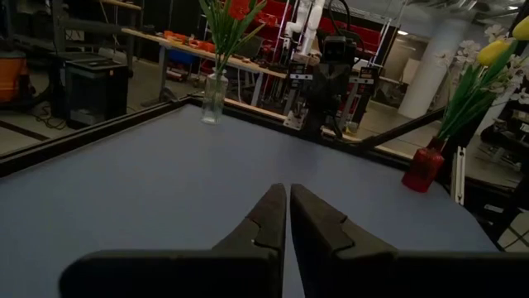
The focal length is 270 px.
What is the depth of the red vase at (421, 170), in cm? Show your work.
Real size ≈ 10.7 cm
Edge pixels: (412, 190), (434, 147)
Size in pixels = sqrt((434 - 412)^2 + (190 - 147)^2) = 48 px
Distance = focal length * real size / size in pixels = 270 * 10.7 / 48 = 60.2 cm
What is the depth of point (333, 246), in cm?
6.1
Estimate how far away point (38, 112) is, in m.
2.264
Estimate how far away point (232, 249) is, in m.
0.057
